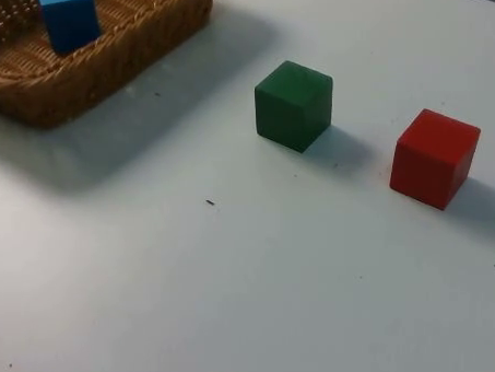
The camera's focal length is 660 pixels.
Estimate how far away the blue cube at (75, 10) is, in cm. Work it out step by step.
Actual size ≈ 5.1 cm
Edges: (43, 19), (95, 6)
Size in the image = √((95 - 43)² + (19 - 6)²) = 54 px
Depth = focal length · actual size / size in the image = 660 · 5.1 / 54 = 62.3 cm
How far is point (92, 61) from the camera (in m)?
0.58
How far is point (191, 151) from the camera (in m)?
0.59
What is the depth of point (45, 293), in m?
0.49
